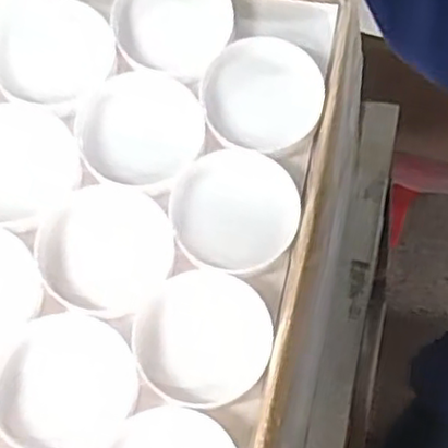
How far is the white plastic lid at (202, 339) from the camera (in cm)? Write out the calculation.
Opposite edges: (130, 341), (273, 341)
Actual size ≈ 8.1 cm
Size in the image = 273 - 130 = 143 px
Focal length ≈ 760 px
Depth = focal length * actual size / size in the image = 760 * 8.1 / 143 = 43.0 cm
